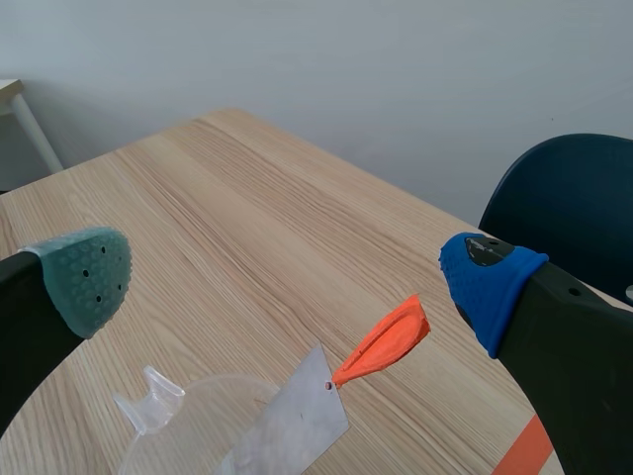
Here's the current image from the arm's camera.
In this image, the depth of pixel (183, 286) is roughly 0.406 meters.
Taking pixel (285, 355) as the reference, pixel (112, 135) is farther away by 0.476 meters.
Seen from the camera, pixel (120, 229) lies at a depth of 0.488 meters.
